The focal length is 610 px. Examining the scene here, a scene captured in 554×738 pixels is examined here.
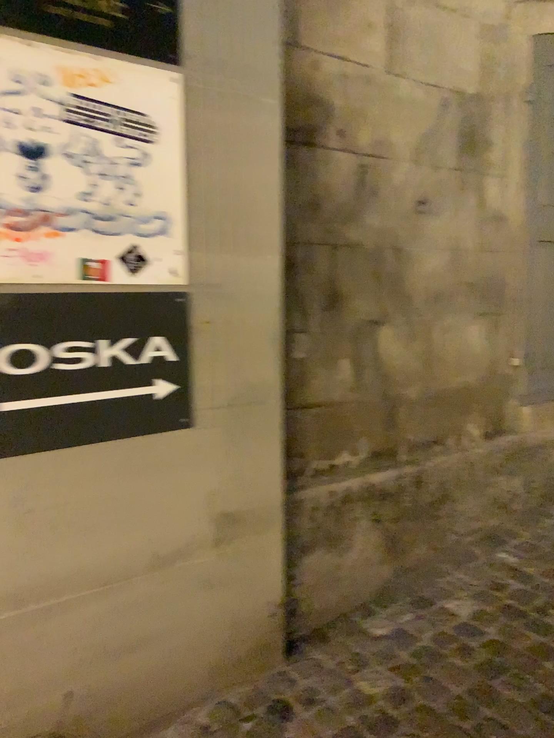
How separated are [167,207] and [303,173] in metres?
0.61

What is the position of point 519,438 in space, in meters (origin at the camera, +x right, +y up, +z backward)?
(1.19, -0.38, -2.98)

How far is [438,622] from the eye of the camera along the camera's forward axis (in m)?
2.23

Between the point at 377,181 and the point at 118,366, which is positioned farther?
the point at 377,181

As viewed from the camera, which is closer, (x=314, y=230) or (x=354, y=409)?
(x=314, y=230)

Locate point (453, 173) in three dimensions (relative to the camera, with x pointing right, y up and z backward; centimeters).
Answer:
(73, 78, -253)

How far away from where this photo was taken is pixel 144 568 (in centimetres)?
176

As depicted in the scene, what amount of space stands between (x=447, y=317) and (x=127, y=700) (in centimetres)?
185

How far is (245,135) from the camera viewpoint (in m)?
1.83

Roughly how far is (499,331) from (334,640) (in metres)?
1.54

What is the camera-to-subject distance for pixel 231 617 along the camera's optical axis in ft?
6.48

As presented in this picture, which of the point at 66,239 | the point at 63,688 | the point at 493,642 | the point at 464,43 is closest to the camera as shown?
the point at 66,239

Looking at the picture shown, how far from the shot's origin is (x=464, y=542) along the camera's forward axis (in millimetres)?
2729

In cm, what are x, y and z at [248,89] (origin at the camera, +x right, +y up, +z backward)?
(-8, 81, -183)

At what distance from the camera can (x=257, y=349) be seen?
1.94 metres

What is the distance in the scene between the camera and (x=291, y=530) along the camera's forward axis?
2199 millimetres

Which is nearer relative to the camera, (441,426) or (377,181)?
(377,181)

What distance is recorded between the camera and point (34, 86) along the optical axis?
1.46 meters

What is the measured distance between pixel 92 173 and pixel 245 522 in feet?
3.76

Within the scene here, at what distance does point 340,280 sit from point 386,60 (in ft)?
2.71

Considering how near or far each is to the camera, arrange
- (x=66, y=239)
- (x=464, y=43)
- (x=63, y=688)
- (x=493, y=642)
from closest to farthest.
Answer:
(x=66, y=239)
(x=63, y=688)
(x=493, y=642)
(x=464, y=43)

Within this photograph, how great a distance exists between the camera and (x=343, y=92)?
7.06 ft

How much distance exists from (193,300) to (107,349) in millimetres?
293
